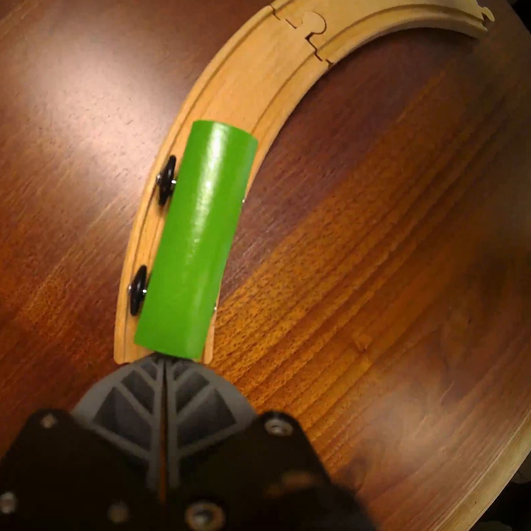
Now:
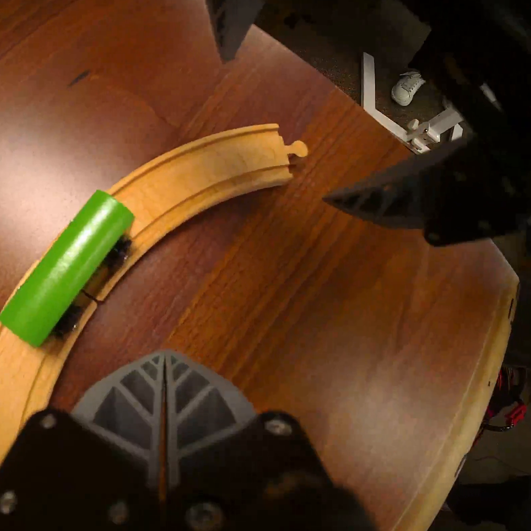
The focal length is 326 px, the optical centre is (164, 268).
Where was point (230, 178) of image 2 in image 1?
[443, 6]
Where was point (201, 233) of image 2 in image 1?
[415, 45]
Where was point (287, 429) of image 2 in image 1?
on the gripper
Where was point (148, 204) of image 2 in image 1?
out of view
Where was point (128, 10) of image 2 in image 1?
out of view
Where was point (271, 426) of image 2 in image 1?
on the gripper
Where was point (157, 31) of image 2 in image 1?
out of view
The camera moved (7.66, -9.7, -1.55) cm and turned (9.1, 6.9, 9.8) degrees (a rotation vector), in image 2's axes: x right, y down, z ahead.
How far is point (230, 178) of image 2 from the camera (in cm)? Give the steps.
In image 1: (443, 6)
Lens distortion: too large to triangulate
Depth by eye ~ 19.4 cm
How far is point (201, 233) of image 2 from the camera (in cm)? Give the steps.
In image 1: (415, 45)
Lens distortion: too large to triangulate
Depth by eye ~ 19.8 cm
